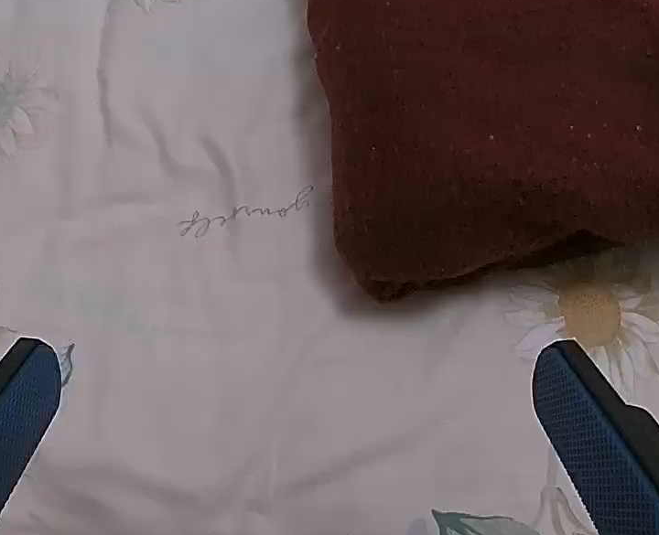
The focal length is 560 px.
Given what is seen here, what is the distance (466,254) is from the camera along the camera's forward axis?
24.7cm

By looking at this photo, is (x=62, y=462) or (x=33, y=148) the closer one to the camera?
(x=62, y=462)

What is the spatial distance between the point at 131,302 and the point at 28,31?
237 millimetres

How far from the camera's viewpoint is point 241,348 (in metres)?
0.28

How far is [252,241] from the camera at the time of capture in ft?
0.98

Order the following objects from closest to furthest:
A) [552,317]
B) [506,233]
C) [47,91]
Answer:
[506,233] < [552,317] < [47,91]

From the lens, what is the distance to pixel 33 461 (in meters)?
0.25

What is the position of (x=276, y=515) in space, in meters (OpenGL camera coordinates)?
(-0.023, -0.119, -0.250)

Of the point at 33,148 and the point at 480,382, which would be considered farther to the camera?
the point at 33,148

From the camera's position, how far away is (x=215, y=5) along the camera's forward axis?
14.17 inches

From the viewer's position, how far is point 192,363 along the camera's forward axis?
0.28 metres

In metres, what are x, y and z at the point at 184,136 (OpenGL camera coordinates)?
(-0.087, 0.077, -0.322)

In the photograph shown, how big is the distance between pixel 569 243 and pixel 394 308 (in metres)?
0.11

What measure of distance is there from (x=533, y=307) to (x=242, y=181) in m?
0.17

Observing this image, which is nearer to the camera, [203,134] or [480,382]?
[480,382]

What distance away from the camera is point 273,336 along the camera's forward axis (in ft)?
0.92

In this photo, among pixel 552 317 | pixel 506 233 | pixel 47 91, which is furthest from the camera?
pixel 47 91

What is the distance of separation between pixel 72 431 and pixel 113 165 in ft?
0.51

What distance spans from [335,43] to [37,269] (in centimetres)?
20.5

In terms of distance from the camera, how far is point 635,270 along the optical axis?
11.45 inches

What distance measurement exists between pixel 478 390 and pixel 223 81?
0.24 meters

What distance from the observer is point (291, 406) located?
0.27 meters

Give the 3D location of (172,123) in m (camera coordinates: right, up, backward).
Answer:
(-0.095, 0.086, -0.325)
